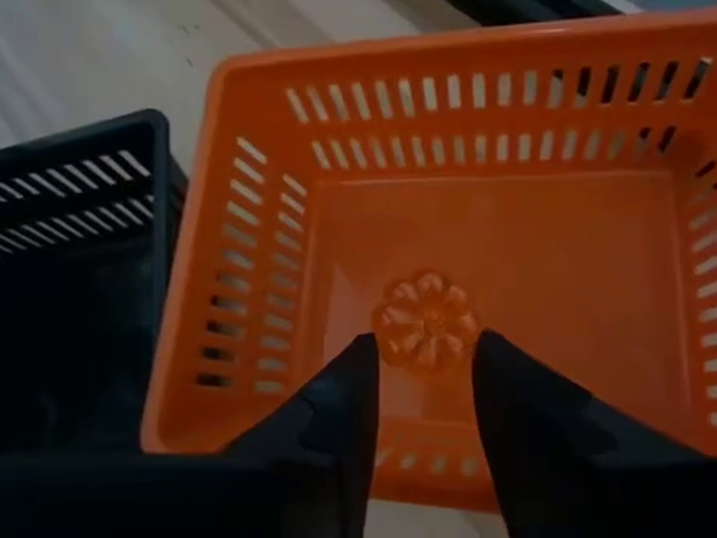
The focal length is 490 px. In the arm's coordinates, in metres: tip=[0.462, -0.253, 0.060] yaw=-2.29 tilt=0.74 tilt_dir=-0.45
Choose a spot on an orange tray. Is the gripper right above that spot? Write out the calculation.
Orange tray: pixel (572, 177)
Spot straight below the gripper: (447, 385)
Error right in the image ~ 0.047 m
Error up in the image ~ 0.069 m
Image right, in the arm's axes = (cos(yaw), sin(yaw)) = (cos(-2.29), sin(-2.29)) = (-0.659, -0.752)
Image up, in the arm's axes = (-sin(yaw), cos(yaw)) = (0.752, -0.659)
Move = error right * image right + error up * image up = 0.047 * (-0.659, -0.752) + 0.069 * (0.752, -0.659) = (0.021, -0.081) m
Target = tip + move = (0.462, -0.253) + (0.021, -0.081) = (0.483, -0.334) m
Length of the move = sqrt(0.021**2 + (-0.081)**2) = 0.084 m
Lined up (within 0.02 m)? 0.084 >= 0.02, so no
